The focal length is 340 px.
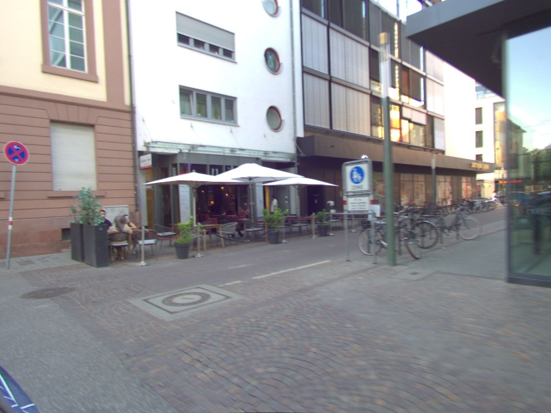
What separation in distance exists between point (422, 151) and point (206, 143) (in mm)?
21848

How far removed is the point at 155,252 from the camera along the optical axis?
10.9 metres

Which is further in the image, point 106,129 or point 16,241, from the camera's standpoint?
point 106,129

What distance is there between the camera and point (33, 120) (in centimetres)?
1029

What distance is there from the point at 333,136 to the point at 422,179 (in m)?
12.2

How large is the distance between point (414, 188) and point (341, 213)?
13156mm

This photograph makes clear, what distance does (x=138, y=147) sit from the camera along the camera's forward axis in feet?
41.2

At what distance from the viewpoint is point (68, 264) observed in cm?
895

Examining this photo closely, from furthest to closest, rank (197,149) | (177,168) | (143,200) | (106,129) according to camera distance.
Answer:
(177,168) → (197,149) → (143,200) → (106,129)

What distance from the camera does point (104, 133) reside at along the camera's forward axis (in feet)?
38.3

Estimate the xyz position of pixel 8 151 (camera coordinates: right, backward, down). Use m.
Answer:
(-6.65, -8.48, -1.32)

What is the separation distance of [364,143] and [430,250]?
50.9 feet

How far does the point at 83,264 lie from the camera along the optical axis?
339 inches

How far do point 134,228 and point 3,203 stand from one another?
3.68m

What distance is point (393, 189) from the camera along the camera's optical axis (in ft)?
22.1

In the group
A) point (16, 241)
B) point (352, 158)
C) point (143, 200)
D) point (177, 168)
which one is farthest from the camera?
point (352, 158)

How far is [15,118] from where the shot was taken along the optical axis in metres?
9.99

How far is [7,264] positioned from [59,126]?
4641mm

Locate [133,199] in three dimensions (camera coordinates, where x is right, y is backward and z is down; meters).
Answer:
(-5.14, -12.40, -0.24)

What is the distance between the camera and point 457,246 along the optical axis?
932cm

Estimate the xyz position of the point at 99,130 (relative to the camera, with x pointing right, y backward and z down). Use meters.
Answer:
(-5.97, -11.57, -2.50)

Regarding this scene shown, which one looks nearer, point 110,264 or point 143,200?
point 110,264

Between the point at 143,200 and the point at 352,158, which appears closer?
the point at 143,200
